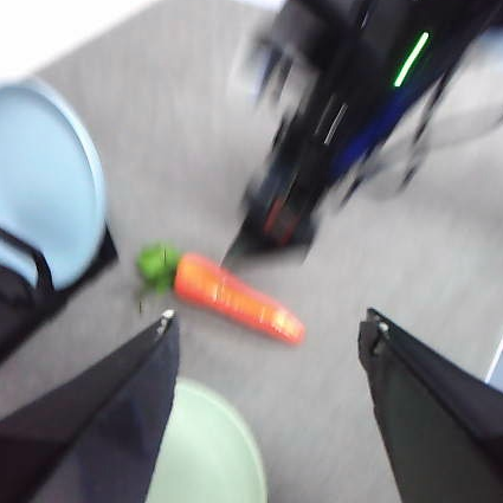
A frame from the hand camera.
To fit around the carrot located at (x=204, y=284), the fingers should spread 3.8 centimetres.
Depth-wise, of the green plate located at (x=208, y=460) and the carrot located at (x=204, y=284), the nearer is the green plate.
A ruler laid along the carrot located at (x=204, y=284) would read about 18.0 centimetres.
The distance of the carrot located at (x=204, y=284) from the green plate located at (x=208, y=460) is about 15.8 centimetres.
